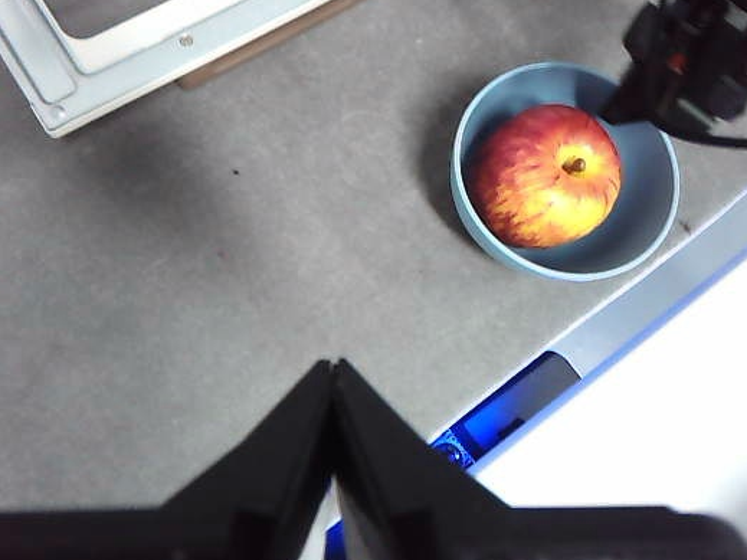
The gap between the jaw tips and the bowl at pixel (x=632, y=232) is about 28.4 centimetres.
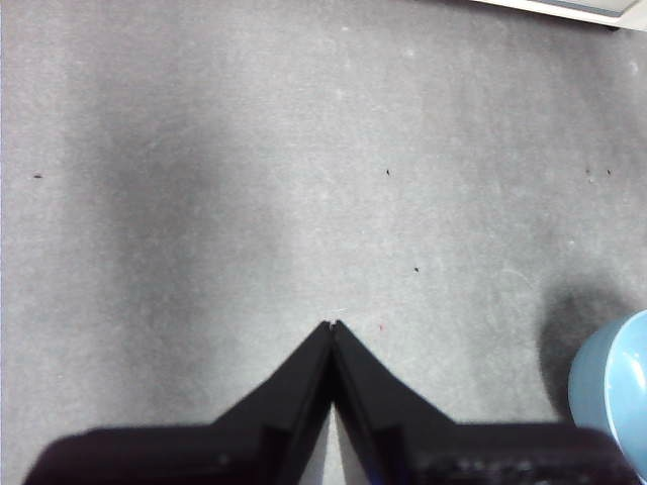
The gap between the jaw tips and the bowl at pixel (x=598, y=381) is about 23.1 centimetres.
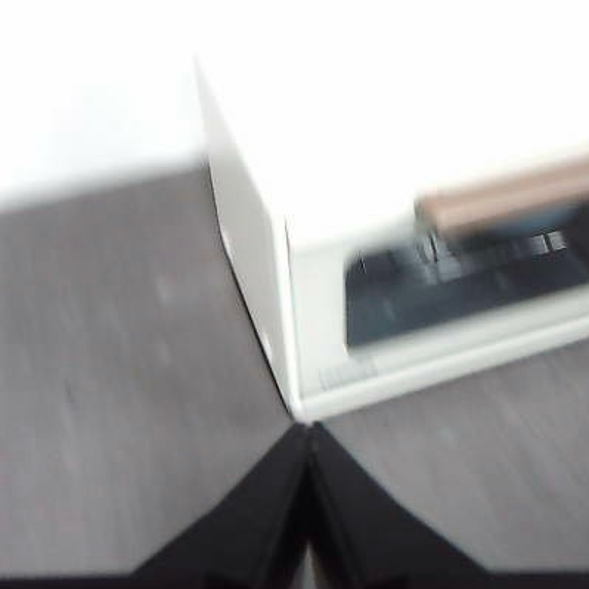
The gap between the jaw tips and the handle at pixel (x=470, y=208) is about 25.7 centimetres.
